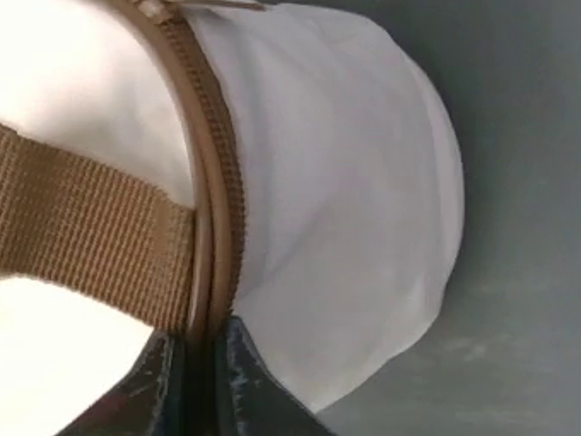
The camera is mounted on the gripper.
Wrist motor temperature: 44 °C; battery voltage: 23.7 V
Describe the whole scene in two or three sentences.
A close-up view shows a white fabric item, which looks like a bag, with brown piping and a wide brown woven strip. The dark tips of a gripper are at the bottom, by the brown edging. The surface around it is plain and dark grey-green.
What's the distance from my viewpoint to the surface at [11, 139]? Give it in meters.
0.126
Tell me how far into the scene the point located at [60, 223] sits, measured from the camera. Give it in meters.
0.129
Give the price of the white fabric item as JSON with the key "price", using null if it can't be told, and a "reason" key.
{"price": null, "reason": "The photo doesn't show what the item cost."}
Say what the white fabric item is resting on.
A dark grey-green surface
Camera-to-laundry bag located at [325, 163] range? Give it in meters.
0.173
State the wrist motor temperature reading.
44 °C
